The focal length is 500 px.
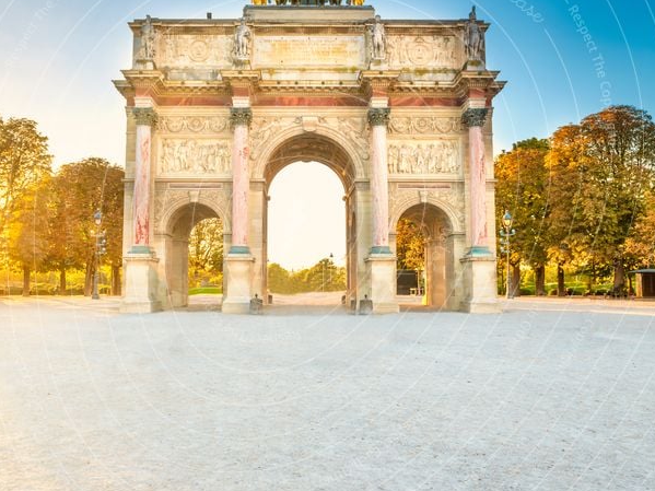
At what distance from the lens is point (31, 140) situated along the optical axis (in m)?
35.3

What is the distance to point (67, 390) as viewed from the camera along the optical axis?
22.9ft

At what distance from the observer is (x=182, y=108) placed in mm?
25523

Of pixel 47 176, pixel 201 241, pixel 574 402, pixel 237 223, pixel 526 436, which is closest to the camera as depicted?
pixel 526 436

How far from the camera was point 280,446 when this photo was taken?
4.72 metres

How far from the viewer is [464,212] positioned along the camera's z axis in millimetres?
26063

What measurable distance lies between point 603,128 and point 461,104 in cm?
1879

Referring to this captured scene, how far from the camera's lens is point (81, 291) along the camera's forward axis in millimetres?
53367

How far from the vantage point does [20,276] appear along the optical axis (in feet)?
175

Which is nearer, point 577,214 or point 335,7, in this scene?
point 335,7

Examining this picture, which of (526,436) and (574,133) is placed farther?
(574,133)

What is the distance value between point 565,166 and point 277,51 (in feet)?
89.6

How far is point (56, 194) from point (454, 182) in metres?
32.6

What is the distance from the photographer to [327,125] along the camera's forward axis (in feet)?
84.9

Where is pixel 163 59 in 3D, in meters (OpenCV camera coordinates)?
(-8.53, -9.65, 25.56)

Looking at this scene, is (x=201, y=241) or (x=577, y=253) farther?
(x=201, y=241)

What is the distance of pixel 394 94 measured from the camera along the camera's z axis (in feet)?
84.9

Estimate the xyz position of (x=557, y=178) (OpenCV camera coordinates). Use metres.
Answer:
(18.18, -5.29, 41.19)

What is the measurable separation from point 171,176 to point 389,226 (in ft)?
37.7

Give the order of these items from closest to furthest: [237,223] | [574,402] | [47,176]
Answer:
[574,402]
[237,223]
[47,176]

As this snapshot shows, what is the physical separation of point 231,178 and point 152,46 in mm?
7695

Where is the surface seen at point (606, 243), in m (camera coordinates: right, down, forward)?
(19.99, -0.13, 37.41)

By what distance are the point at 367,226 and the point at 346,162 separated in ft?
14.9
